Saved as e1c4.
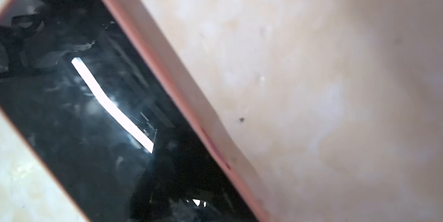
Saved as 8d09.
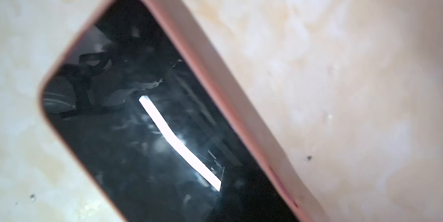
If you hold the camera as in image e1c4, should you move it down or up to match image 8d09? up
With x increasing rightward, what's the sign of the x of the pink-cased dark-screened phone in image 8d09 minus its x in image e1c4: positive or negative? positive
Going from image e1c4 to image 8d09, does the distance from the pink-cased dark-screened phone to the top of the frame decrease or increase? increase
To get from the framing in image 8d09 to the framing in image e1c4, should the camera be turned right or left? right
